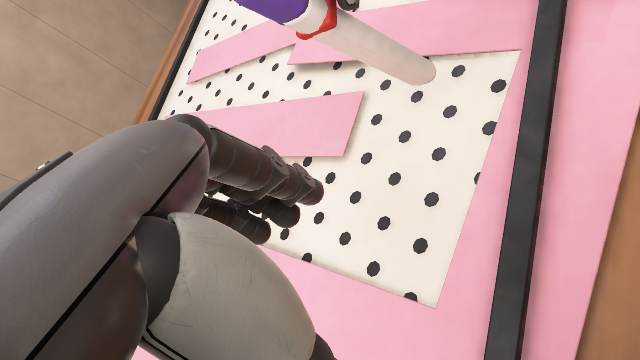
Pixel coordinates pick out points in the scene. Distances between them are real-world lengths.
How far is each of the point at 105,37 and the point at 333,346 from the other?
7.491 feet

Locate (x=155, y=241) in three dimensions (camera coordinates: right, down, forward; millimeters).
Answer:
(-26, 10, 74)

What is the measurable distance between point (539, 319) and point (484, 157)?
0.549 feet

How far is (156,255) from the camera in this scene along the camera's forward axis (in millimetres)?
73

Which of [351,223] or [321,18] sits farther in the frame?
[351,223]

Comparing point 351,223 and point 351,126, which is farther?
point 351,126

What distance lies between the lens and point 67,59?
2.159 metres

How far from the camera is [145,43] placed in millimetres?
2443

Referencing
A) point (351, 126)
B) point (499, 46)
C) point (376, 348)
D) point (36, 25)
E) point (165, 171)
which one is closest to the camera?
point (165, 171)

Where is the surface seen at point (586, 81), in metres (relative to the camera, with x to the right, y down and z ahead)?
(0.253, -0.093, 0.437)

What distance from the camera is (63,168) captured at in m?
0.079

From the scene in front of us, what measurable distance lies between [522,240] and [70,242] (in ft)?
1.304

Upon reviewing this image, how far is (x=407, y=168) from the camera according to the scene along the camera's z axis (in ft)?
1.734

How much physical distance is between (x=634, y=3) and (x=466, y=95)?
0.173 m

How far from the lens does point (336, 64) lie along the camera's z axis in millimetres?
697

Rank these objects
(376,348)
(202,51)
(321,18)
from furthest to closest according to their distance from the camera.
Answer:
(202,51), (376,348), (321,18)

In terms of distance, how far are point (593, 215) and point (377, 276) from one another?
0.695 feet

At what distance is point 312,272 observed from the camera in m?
0.539

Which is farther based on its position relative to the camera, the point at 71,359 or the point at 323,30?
the point at 323,30

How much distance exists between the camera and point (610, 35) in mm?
442

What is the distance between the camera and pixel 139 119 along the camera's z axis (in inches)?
44.15

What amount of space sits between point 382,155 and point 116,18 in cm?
223.0

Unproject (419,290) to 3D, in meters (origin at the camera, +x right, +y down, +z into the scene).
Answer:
(0.098, 0.109, 0.455)
